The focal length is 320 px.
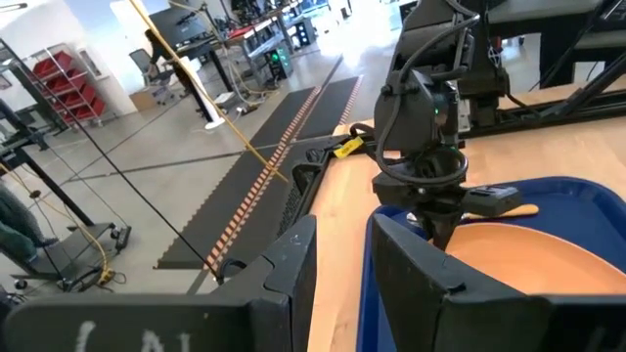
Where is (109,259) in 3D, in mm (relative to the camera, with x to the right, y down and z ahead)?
(-1529, 594, 2322)

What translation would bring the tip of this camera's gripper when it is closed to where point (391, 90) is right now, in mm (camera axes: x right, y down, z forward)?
(65, -107, 203)

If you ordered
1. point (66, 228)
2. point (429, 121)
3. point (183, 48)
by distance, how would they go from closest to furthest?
point (429, 121)
point (66, 228)
point (183, 48)

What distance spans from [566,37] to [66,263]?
9.867ft

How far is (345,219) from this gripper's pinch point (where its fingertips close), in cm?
50.5

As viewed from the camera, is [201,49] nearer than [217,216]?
No

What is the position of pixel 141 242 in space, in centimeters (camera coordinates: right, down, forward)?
(-131.9, 47.4, 238.1)

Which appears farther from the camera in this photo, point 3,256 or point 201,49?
point 201,49

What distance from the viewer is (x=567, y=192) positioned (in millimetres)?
488

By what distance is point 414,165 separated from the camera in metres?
0.342

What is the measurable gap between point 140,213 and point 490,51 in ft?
9.559

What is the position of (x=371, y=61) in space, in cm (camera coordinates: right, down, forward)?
(74.2, -158.1, 422.2)

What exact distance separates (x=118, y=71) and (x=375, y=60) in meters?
4.367

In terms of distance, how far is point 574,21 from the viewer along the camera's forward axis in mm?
740

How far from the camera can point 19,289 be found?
222.0 cm

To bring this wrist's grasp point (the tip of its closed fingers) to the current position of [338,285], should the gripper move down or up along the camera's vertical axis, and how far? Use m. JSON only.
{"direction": "down", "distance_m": 0.145}

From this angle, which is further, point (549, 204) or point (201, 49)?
point (201, 49)

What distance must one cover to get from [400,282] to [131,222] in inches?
120.66

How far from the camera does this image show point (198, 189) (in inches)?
109.97

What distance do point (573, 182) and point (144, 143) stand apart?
4.884 m

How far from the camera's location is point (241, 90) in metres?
4.701

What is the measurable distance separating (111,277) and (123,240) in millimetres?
353

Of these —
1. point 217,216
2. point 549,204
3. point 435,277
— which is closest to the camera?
point 435,277

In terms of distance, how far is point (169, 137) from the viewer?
431.7 centimetres

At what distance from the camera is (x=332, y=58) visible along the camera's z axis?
4.957 meters

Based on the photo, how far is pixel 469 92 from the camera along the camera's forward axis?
0.635 meters

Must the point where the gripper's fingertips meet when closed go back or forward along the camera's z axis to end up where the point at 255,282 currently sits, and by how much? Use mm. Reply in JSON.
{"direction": "back", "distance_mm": 47}
